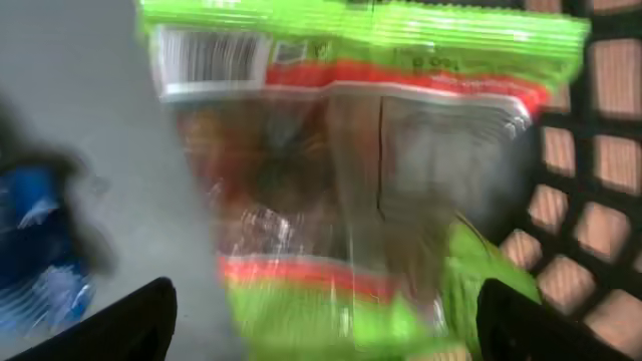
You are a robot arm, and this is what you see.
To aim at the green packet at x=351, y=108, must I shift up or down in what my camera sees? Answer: up
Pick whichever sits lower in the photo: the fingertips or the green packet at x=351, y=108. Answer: the fingertips
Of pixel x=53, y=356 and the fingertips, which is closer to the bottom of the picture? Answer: pixel x=53, y=356
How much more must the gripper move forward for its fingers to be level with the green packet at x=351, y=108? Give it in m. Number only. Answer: 0.056
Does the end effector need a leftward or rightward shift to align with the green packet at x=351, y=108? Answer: right
